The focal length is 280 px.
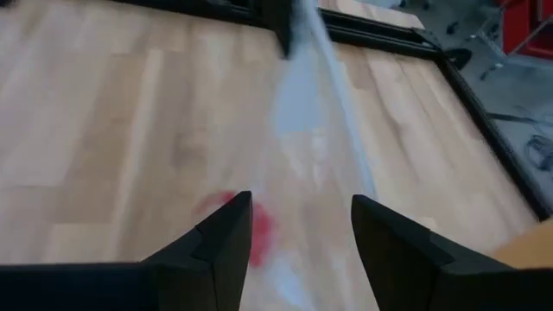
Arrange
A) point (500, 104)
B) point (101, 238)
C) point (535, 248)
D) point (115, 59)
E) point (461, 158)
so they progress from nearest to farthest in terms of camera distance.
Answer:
point (101, 238)
point (535, 248)
point (115, 59)
point (461, 158)
point (500, 104)

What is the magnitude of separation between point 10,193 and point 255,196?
0.21 meters

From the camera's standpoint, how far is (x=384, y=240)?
0.08m

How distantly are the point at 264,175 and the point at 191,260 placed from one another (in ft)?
0.83

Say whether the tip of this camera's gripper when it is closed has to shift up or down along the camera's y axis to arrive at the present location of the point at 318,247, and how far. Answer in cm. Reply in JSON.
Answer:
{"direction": "down", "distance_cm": 7.4}

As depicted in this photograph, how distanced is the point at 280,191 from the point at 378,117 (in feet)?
0.70

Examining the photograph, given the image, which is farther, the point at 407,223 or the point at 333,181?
the point at 333,181

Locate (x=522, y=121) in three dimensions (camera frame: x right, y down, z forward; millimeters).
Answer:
(1957, -283, 2213)

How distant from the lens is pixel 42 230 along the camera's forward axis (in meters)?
0.22

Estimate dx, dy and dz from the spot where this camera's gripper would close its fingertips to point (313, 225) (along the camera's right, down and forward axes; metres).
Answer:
(0.026, 0.054, 0.184)

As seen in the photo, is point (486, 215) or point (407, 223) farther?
point (486, 215)

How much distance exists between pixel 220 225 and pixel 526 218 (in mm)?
490

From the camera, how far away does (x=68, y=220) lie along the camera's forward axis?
0.765 ft

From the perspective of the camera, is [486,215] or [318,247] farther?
[486,215]

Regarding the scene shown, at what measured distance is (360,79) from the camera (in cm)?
46.0

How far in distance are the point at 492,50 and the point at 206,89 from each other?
10.430 feet

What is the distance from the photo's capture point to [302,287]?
0.26 m

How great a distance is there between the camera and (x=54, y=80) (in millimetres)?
303

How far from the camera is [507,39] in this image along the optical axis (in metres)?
2.40

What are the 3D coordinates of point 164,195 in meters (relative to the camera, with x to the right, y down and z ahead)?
(-0.110, 0.038, 0.268)

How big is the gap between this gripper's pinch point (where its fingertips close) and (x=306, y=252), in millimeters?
183

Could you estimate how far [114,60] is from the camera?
1.121ft

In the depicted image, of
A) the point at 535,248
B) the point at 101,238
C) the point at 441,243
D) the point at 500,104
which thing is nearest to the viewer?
the point at 441,243

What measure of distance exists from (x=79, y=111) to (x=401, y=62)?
1.708 ft

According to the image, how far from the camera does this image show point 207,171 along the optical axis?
29.4 cm

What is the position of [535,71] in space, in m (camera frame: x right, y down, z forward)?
(2.583, -0.859, 2.778)

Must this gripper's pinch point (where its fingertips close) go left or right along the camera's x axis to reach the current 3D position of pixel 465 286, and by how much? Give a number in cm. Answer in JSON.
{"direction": "right", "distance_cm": 2.4}
